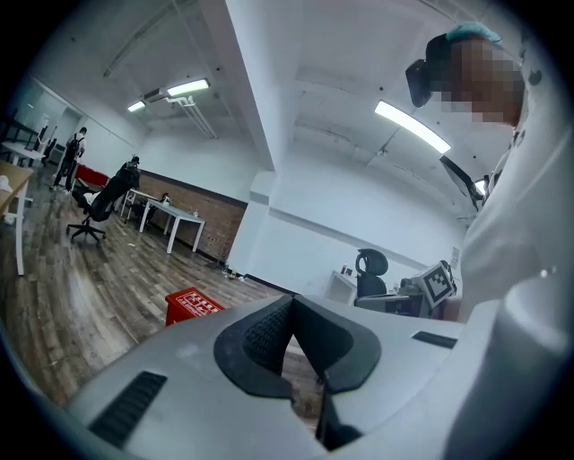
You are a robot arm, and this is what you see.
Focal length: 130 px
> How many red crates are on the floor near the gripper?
One
> Can you tell me whether the box at (193, 306) or the spot at (233, 179) is closer to the camera?
box at (193, 306)
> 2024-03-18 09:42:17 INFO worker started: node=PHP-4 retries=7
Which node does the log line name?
PHP-4
> What's the z-distance of the spot at (359, 126) from the camera in m?
1.93
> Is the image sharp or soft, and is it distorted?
Somewhat soft, with strong fisheye distortion and dark corners
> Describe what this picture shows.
A fisheye view past a gripper's dark jaws shows a large white room with a wood-look floor, tables, office chairs, a red crate and a person with a pixelated face close by on the right.
